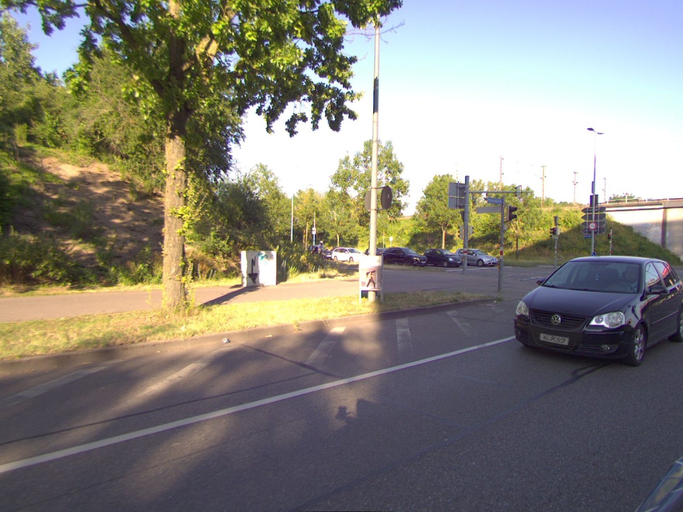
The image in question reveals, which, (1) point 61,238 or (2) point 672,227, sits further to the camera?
(2) point 672,227

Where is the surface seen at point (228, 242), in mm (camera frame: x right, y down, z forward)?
(-4959, -558, 18728)

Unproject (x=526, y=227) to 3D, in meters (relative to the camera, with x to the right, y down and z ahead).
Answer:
(24.60, -3.71, 55.80)

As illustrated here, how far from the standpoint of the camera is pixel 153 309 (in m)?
8.89

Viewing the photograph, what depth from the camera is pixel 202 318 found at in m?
7.61

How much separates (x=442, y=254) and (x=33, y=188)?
28039 millimetres

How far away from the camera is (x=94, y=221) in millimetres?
15859

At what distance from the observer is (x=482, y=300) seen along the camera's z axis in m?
12.3

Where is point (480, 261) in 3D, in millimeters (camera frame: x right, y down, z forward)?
(11836, 473, 35897)

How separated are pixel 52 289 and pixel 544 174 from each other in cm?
7363

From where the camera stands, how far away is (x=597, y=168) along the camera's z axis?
31.4 metres

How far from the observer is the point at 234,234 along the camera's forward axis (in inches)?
734

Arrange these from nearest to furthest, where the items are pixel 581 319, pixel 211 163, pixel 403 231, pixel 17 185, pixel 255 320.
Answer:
pixel 581 319 < pixel 255 320 < pixel 17 185 < pixel 211 163 < pixel 403 231

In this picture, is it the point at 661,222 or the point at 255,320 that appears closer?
the point at 255,320

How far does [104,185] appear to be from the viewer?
724 inches

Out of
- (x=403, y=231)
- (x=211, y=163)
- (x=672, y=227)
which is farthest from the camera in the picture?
(x=403, y=231)

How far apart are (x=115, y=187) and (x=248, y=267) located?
9.03 metres

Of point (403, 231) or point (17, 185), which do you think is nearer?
point (17, 185)

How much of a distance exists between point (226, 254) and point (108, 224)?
14.6ft

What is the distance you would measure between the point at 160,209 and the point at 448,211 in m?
38.9

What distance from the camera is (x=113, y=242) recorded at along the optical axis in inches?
549

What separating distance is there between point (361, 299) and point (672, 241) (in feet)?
168

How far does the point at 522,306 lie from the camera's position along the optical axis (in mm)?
6441
